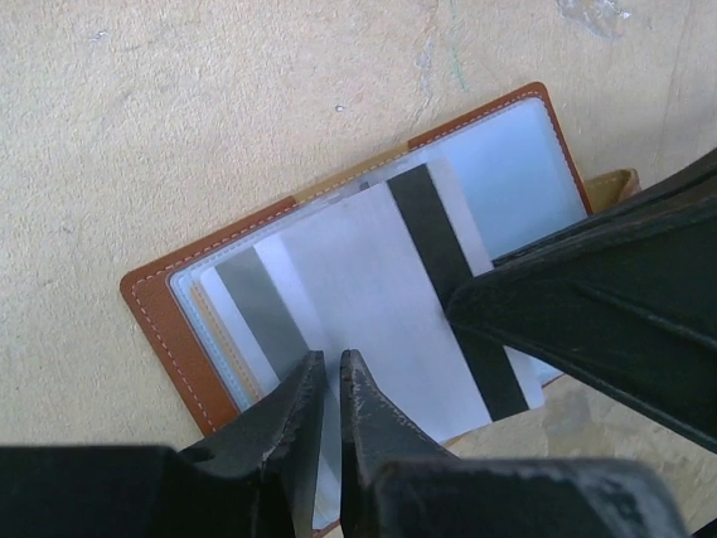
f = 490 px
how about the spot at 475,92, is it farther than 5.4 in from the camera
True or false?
true
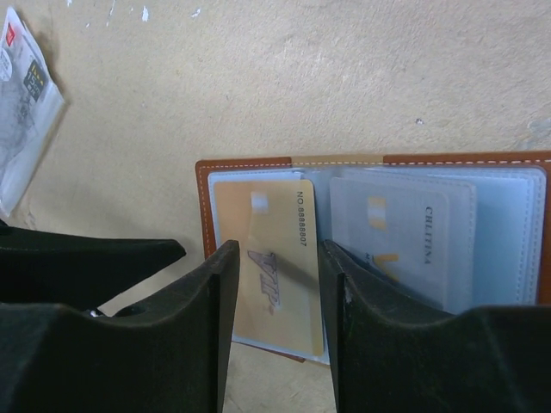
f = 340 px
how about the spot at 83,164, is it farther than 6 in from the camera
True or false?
true
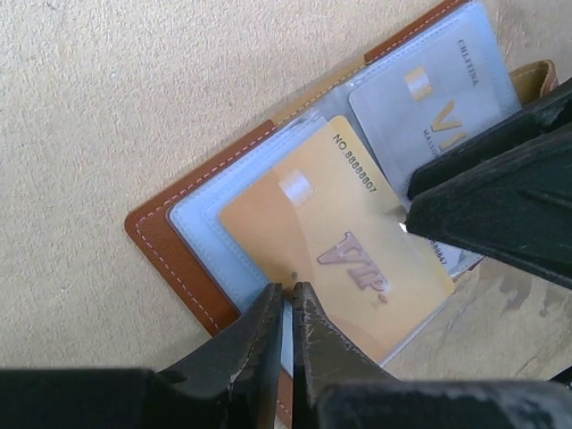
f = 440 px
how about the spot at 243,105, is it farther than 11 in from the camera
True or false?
false
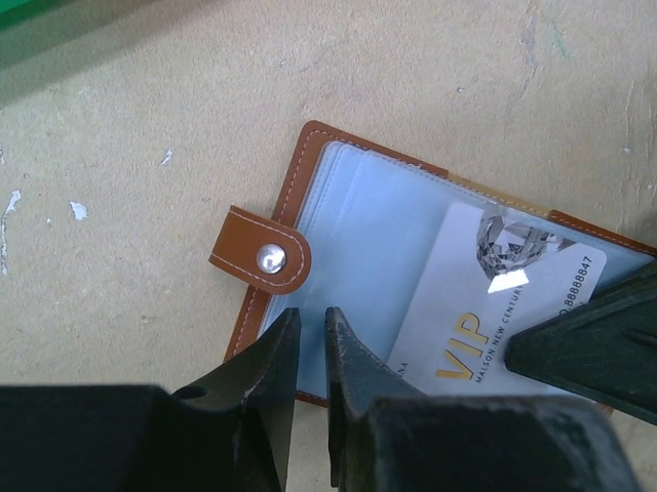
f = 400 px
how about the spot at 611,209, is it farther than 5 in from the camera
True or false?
true
